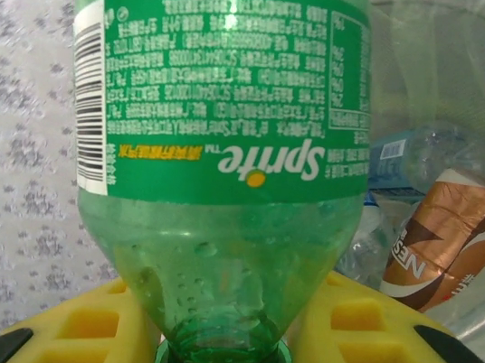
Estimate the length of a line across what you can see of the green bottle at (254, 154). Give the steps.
Physical size ~ 5.9 cm
Edge pixels: (77, 154), (368, 154)
Size in pixels = 368 - 77 = 291 px
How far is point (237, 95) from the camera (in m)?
0.06
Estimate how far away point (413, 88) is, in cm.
29.5
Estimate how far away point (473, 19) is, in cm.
20.3
